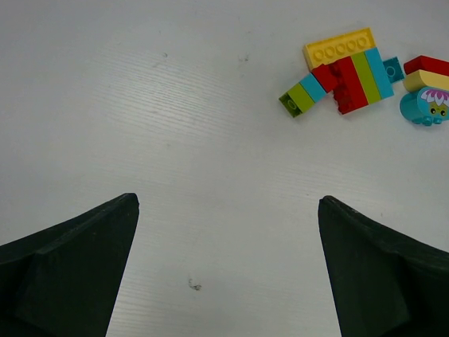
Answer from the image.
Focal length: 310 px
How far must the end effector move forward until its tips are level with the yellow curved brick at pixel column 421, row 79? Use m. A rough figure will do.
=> about 0.25 m
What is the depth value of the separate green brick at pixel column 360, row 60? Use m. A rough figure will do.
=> about 0.37 m
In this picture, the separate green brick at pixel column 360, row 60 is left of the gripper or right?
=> right
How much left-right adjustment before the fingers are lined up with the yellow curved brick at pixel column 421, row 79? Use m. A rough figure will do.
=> right: 0.24 m
